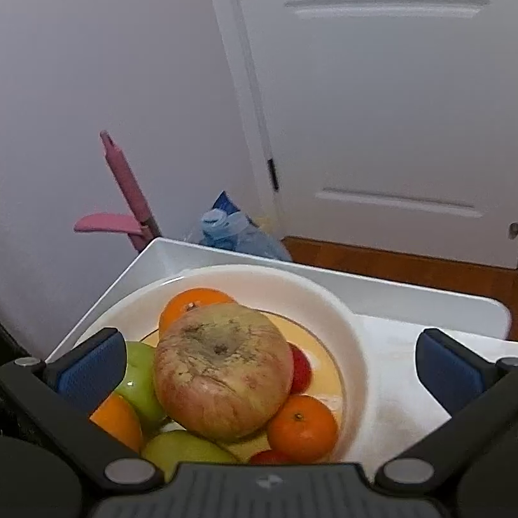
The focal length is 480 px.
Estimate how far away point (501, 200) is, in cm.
117.2
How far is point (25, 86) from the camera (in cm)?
72.6
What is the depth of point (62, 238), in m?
0.856
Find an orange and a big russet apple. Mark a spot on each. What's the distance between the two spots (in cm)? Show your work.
Orange: pixel (305, 429), depth ≈ 23.1 cm
Big russet apple: pixel (223, 363), depth ≈ 21.8 cm
Offset in the image plane ≈ 5.8 cm
Depth offset = 23.1 − 21.8 = 1.3 cm
Straight-line distance = √(offset in the image plane² + depth offset²) = √(5.8² + 1.3²) = 5.9 cm
